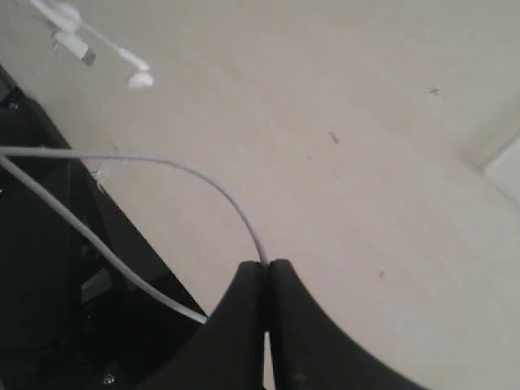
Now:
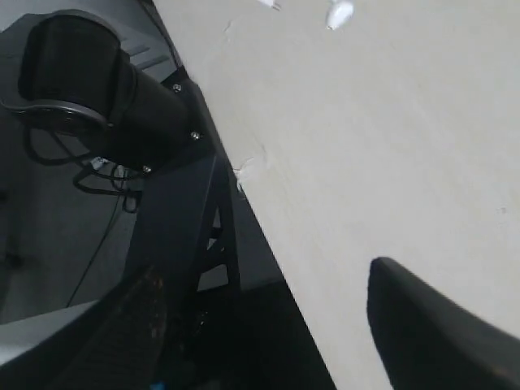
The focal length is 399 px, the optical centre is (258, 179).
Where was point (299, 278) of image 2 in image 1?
[171, 252]
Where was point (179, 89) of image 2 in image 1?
[17, 107]
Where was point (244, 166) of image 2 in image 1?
[100, 167]
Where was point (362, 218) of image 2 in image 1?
[213, 188]
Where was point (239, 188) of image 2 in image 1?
[100, 189]
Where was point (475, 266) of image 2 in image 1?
[299, 203]
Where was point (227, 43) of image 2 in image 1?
[58, 57]
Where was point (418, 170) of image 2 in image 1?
[247, 140]
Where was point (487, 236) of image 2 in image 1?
[303, 179]
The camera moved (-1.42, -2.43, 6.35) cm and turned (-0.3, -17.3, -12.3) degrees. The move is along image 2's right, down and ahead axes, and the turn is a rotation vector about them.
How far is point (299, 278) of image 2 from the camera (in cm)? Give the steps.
In image 1: (171, 252)
Lens distortion: small
Corrected for the turn = (171, 252) rotated by (0.3, 17.3, 12.3) degrees = (279, 241)
Parallax in y = 241 - 278 = -37 px
Pixels from centre = 241 - 179 = 62 px
Depth = (focal length × move down - pixels from centre × move ahead) / parallax = (399 × (-2.43) - 62 × 6.35) / (-37) = (-969.57 - 393.7) / (-37) = -1363.27 / (-37) = 36.8 cm
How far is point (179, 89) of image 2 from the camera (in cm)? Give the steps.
In image 1: (17, 107)
Lens distortion: small
Corrected for the turn = (17, 107) rotated by (0.3, 17.3, 12.3) degrees = (177, 81)
Parallax in y = 81 - 89 = -8 px, too small to triangulate
Depth by eye ≈ 45.6 cm
